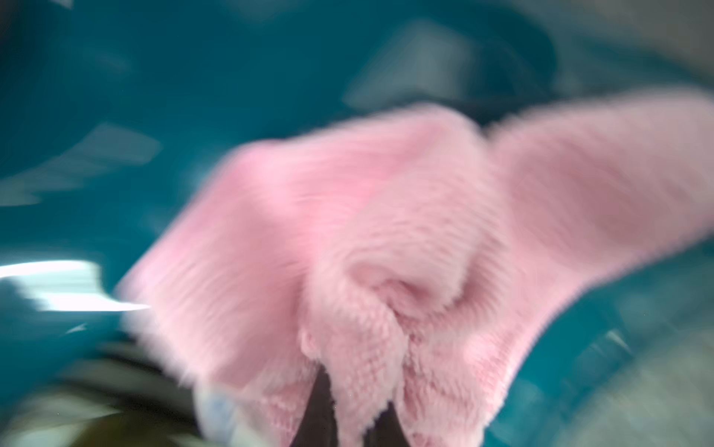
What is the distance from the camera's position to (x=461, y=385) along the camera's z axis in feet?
0.265

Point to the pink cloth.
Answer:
(386,217)

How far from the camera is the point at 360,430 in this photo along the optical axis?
0.200 ft

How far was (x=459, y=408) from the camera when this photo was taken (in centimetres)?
7.0

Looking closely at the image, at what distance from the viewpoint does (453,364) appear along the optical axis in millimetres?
84

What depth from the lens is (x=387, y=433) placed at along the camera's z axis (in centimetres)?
5.8

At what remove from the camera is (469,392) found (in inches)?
3.16

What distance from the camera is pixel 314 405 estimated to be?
0.064 m
